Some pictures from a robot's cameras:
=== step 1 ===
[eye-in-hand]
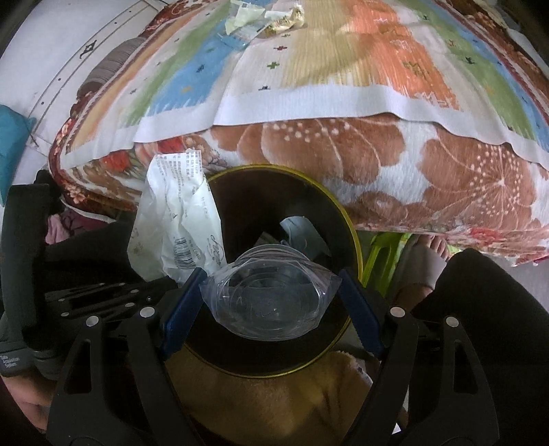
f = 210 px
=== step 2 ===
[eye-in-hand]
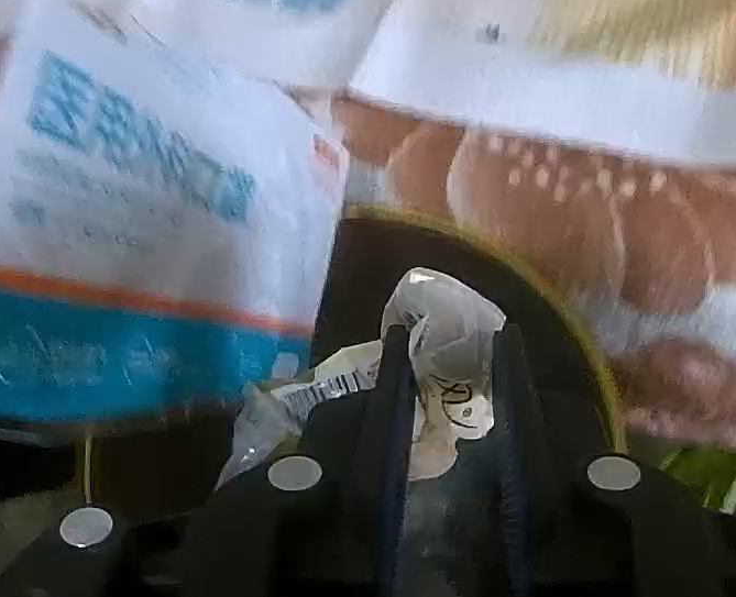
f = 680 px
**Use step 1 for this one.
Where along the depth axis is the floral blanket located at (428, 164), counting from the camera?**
Somewhere near 165 millimeters.

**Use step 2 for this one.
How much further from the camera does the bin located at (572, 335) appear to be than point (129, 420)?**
The gap is 153 millimeters.

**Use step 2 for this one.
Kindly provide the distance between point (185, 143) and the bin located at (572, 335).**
I get 204 millimeters.

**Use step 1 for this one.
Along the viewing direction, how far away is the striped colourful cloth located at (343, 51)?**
About 205 millimeters from the camera.

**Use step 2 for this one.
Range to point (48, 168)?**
Depth: 111 millimeters.

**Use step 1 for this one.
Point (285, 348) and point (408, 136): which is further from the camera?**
Point (285, 348) sits farther back.

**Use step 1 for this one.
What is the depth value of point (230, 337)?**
Somewhere near 245 millimeters.

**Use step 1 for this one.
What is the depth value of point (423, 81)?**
Approximately 167 millimeters.

